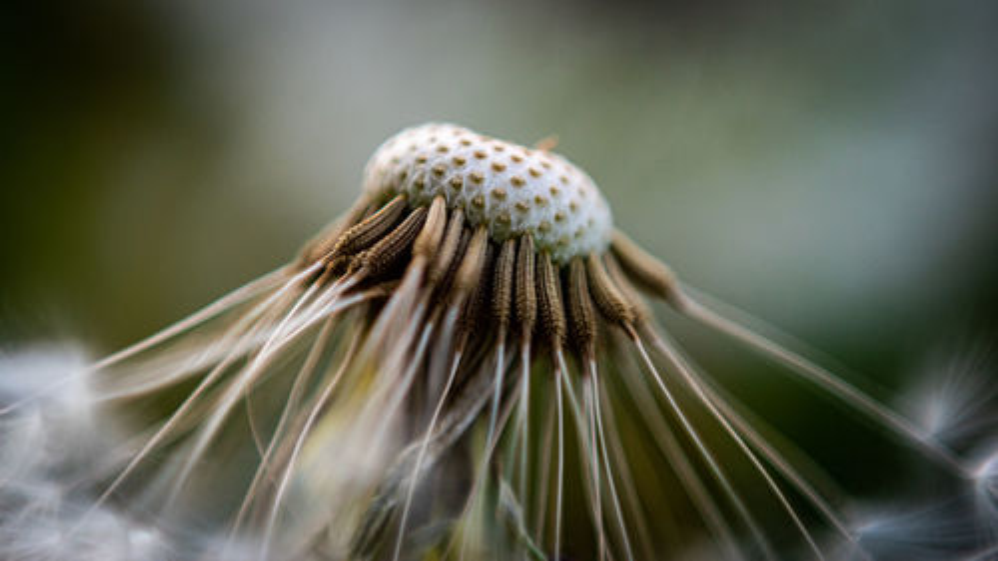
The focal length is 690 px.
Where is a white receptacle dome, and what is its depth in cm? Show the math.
Location: (496, 186)
Edges: (378, 148), (611, 226)
Span in pixels = √((611 − 378)² + (226 − 148)²) = 246 px
Actual span ≈ 1.1 cm
Distance = focal length × actual span ÷ span in pixels = 690 × 1.1 ÷ 246 = 3.1 cm
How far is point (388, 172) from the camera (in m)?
0.03
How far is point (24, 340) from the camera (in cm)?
3.3
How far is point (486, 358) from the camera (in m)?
0.03
